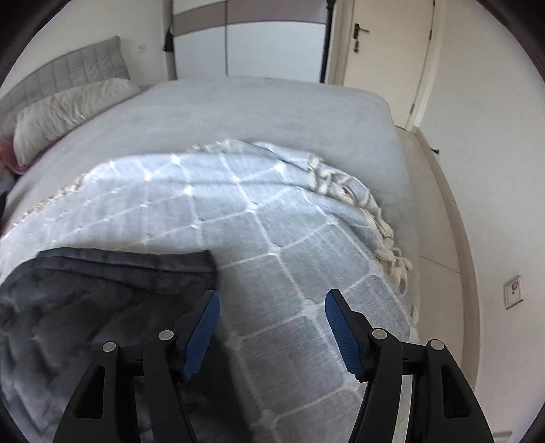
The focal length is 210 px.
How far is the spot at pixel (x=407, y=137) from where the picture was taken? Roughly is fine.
Its depth is about 1.63 meters.
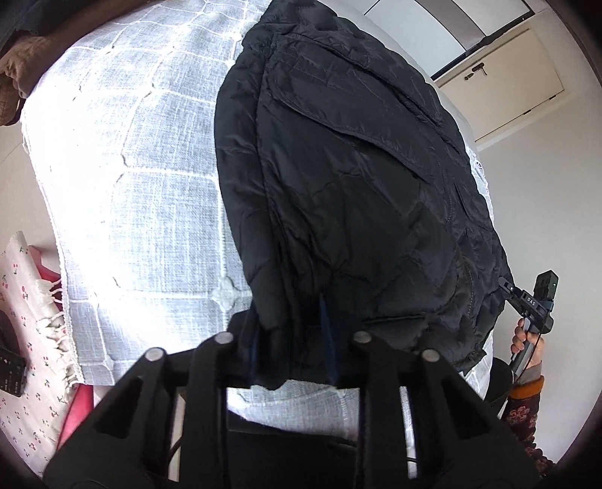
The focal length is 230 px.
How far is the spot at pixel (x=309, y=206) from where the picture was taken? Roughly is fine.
Its depth is about 0.14 meters.
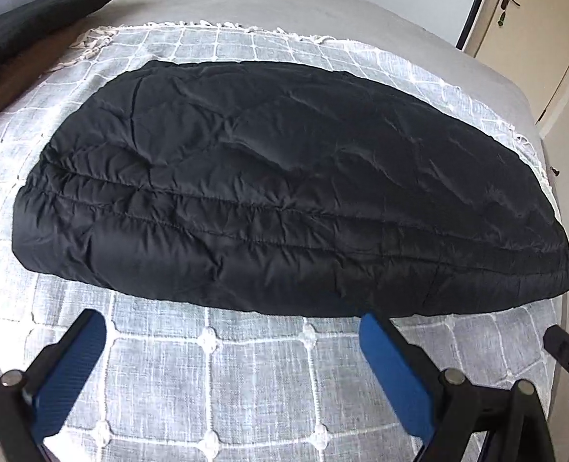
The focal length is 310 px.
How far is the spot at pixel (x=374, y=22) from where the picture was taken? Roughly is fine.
Its depth is about 0.93 meters.
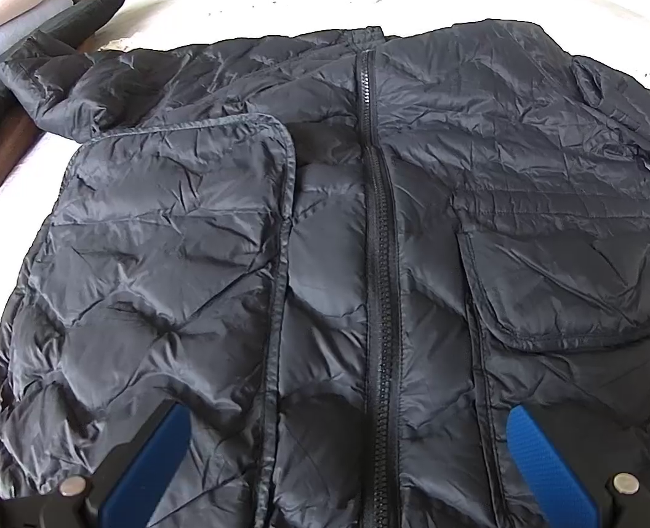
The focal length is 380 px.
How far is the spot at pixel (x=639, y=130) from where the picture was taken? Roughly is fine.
Its depth is about 0.27 meters.
